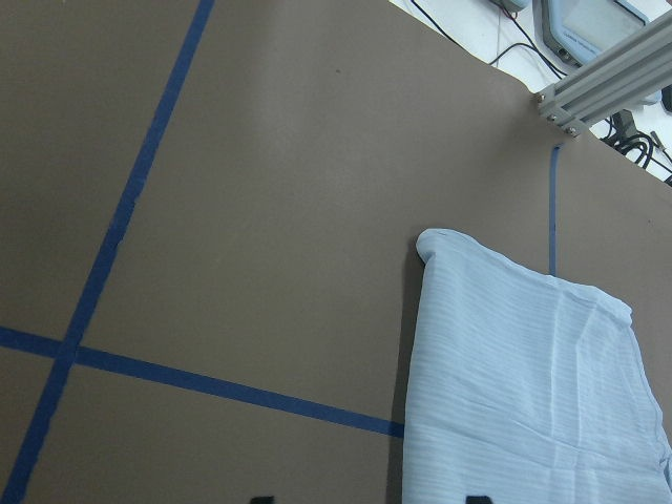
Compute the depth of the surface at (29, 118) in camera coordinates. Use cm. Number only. 29.7
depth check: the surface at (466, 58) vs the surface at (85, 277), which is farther surface at (466, 58)
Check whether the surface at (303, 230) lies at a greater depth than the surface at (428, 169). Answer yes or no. No.
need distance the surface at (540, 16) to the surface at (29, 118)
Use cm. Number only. 82.4
